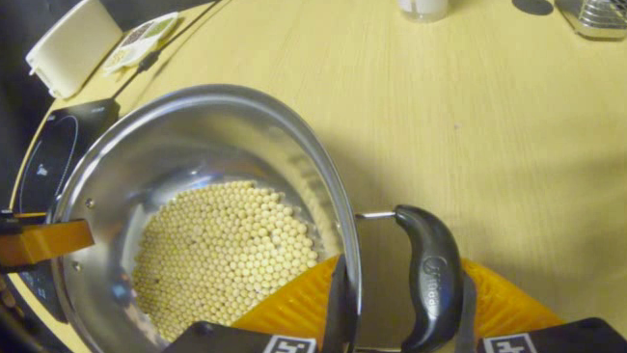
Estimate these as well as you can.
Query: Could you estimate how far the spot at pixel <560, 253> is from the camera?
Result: Somewhere near 15.1 cm.
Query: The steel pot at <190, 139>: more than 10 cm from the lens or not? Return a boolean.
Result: True
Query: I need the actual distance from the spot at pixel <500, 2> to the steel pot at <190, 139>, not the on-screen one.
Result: Best guess: 38.0 cm.
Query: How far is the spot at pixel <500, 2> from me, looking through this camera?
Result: About 26.6 cm from the camera.
